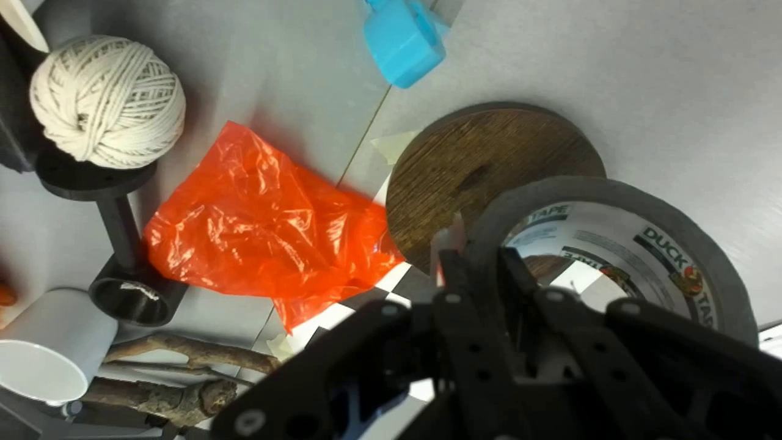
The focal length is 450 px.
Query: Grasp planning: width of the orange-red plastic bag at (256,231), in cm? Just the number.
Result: 18
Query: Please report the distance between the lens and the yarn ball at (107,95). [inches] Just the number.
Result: 10
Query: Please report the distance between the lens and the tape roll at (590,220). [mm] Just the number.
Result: 195
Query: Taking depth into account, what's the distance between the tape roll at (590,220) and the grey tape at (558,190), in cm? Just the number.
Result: 2
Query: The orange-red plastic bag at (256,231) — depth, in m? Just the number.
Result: 0.36
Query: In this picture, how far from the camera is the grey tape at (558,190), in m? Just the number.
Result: 0.19
